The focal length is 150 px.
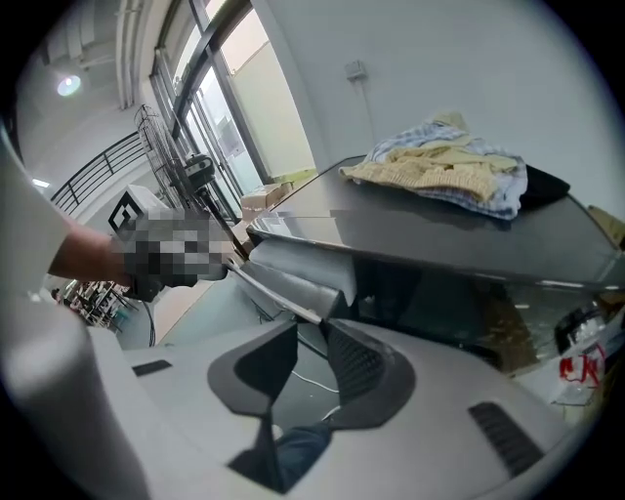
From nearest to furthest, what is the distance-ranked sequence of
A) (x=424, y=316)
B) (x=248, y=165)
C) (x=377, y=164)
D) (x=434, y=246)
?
(x=434, y=246)
(x=424, y=316)
(x=377, y=164)
(x=248, y=165)

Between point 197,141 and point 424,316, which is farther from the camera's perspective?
point 197,141

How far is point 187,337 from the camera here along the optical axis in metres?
1.114

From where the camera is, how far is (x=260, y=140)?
1.348 meters

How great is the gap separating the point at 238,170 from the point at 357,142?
1845mm

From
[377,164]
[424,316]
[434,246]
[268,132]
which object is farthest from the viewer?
[268,132]

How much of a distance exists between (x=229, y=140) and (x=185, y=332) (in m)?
2.370

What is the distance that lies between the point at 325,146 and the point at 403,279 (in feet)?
2.948

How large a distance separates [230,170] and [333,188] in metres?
2.349

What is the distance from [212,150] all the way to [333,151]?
2174mm

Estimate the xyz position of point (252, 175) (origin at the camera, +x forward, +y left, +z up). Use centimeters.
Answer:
(176.5, 78.6, 96.5)

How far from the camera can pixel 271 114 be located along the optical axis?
3.502ft

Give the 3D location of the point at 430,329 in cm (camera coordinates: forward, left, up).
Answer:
(11.7, -12.4, -8.5)

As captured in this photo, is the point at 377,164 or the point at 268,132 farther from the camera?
the point at 268,132

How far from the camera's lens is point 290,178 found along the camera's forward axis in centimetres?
151.8

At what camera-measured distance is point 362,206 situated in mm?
171

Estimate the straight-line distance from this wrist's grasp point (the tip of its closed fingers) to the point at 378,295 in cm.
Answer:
7.6

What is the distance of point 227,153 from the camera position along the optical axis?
5.619 feet

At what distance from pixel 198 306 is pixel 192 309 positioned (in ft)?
0.359

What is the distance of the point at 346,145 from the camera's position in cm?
69.6

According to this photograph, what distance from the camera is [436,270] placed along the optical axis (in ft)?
0.268

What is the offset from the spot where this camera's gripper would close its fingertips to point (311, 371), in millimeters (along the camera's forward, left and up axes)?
(559, -4, -625)

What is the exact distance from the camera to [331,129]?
2.200 feet

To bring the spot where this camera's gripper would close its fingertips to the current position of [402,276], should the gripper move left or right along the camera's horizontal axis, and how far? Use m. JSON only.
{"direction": "right", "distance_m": 0.077}

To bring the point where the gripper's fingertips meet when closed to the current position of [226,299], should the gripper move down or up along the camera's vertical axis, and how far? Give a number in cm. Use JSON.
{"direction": "down", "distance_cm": 49.4}

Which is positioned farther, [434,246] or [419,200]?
[419,200]

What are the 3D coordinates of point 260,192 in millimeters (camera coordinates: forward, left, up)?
(1287, 480, 514)
